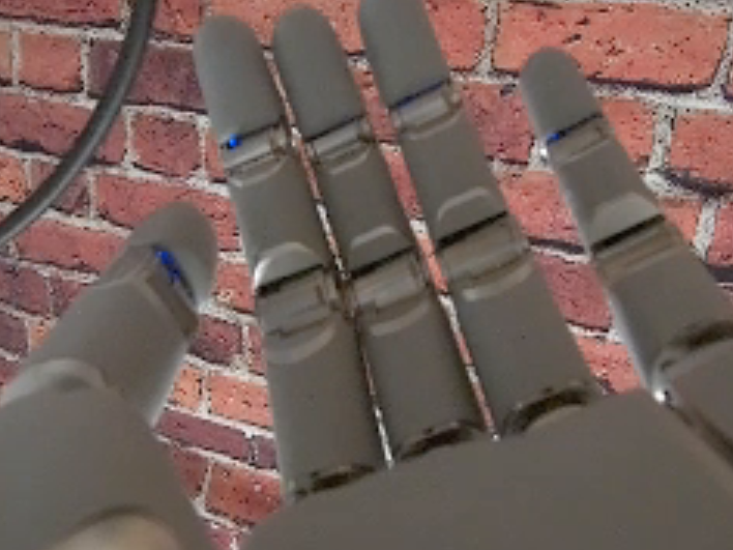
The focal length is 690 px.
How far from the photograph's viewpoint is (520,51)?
605mm

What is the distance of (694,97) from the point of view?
57.5cm

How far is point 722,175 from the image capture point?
58.3 centimetres

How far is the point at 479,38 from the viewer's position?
614 millimetres

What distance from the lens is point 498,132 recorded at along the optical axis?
2.069 feet

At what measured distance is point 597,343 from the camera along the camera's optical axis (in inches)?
25.89

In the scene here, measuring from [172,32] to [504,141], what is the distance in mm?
356

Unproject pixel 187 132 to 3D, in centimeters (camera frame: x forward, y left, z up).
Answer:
(73.6, 19.3, 14.1)

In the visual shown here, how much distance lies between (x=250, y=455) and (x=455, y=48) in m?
0.506

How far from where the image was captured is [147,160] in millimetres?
764

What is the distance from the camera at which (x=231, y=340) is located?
2.631 feet

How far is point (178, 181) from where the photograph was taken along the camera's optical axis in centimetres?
75.7

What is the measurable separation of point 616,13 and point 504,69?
0.096m

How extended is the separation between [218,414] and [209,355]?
0.074 metres

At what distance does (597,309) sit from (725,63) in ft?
0.704

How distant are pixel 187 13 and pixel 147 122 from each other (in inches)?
4.71

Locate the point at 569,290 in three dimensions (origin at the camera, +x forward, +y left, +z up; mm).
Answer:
(651, -188, -14)

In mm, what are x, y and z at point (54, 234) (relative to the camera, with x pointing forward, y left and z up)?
(842, 388, 46)
